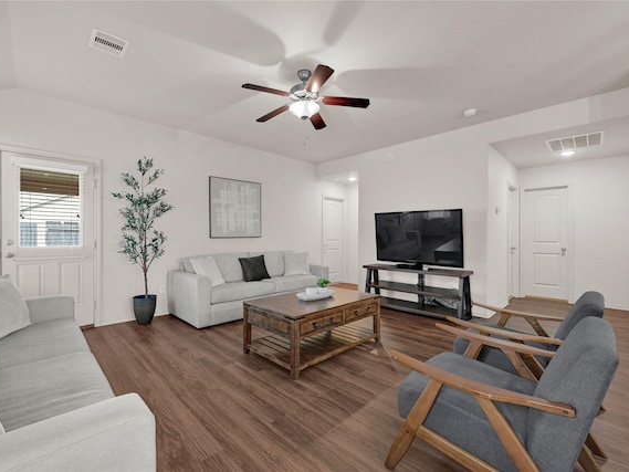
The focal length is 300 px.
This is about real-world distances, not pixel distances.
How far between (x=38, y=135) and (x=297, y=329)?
366cm

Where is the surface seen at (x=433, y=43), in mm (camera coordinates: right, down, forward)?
(956, -1552, 2484)

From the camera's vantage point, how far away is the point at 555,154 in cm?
481

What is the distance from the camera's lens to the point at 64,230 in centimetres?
349

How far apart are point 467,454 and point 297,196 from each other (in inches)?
207

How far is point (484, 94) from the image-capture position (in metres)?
3.40

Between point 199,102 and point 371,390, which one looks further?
point 199,102

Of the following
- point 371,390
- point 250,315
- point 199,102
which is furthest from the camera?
point 199,102

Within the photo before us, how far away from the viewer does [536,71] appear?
2.93 m

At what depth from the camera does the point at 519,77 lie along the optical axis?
10.0 ft

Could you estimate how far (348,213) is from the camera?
7497 millimetres

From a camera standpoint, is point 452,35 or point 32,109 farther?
point 32,109

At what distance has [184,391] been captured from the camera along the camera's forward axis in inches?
87.1

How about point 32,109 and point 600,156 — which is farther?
point 600,156

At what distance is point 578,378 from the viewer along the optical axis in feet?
3.76

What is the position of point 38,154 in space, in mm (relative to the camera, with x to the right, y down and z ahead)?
(-3140, -928, 3310)

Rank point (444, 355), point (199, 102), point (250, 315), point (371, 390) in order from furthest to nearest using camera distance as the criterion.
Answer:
point (199, 102) → point (250, 315) → point (371, 390) → point (444, 355)

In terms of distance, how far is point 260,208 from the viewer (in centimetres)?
548

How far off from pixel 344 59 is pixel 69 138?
3331 millimetres

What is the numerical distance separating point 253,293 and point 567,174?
18.5 feet

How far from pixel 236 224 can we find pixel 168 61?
284 cm

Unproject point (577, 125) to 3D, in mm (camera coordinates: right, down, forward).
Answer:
(3008, -1269, 3602)

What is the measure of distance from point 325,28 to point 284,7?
0.36 m
